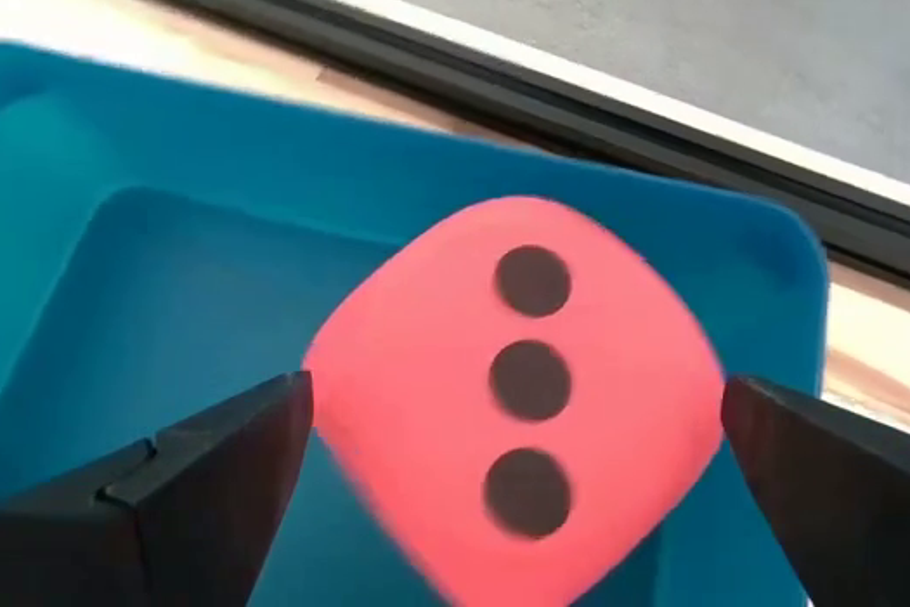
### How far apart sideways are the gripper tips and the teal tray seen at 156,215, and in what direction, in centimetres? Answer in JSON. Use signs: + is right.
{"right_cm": -13.3}

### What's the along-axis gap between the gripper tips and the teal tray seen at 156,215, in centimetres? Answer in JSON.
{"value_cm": 12.2}

